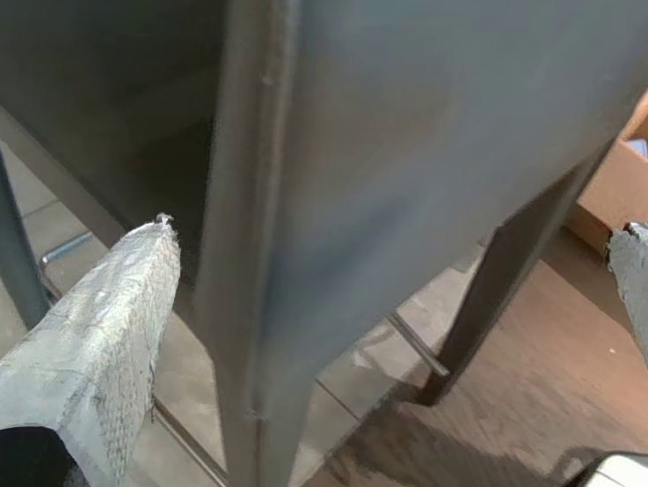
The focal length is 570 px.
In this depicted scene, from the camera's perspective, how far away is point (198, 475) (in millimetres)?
759

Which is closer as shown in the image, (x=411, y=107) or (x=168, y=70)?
(x=411, y=107)

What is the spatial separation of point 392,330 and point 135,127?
0.70 meters

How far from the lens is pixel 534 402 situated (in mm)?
919

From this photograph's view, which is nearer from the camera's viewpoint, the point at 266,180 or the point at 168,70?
the point at 266,180

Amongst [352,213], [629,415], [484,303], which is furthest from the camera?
[629,415]

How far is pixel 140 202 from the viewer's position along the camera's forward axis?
290mm

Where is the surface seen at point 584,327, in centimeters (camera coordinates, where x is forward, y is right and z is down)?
(103.9, 48.8, 15.7)

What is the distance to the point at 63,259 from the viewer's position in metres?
0.94

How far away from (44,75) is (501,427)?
31.52 inches

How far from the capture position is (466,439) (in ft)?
2.81

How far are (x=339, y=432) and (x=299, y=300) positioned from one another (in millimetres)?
657

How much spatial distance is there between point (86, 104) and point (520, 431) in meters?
0.80

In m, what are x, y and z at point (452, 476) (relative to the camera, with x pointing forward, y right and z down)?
(0.816, 0.190, 0.344)

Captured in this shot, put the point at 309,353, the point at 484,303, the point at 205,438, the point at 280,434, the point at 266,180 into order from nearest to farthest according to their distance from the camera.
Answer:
the point at 266,180
the point at 309,353
the point at 280,434
the point at 484,303
the point at 205,438

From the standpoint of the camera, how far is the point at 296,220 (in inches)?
7.27

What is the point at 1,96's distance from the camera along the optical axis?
0.33 m

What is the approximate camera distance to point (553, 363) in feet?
3.20

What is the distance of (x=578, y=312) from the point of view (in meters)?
1.06

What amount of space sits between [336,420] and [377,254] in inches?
25.53

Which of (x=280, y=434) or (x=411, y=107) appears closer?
(x=411, y=107)

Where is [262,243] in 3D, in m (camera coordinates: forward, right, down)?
(0.186, -0.020, 0.000)

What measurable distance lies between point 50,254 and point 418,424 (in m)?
0.64
